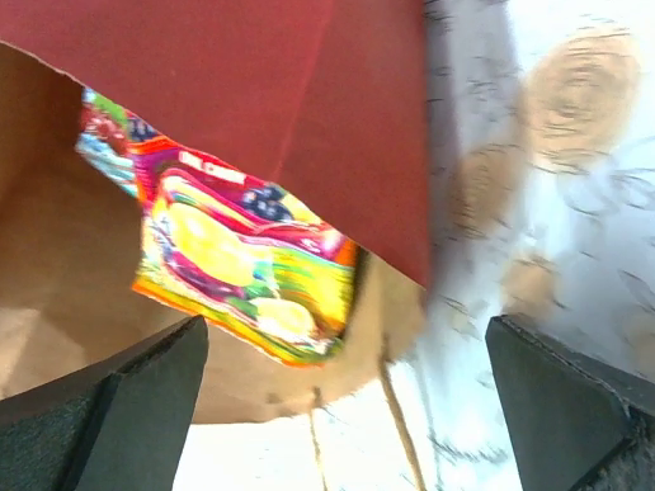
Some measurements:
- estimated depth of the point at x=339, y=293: 19.4 cm
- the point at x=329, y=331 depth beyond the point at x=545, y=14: 5.8 cm
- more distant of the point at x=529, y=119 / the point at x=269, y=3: The point at x=529, y=119
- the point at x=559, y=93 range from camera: 14.0 cm
